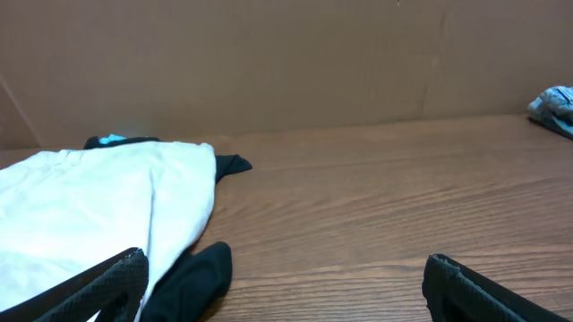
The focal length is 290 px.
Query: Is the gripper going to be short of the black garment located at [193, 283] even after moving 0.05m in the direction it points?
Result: Yes
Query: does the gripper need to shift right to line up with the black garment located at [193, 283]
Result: No
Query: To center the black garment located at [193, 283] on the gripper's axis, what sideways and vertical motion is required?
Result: Left by 0.084m, then down by 0.142m
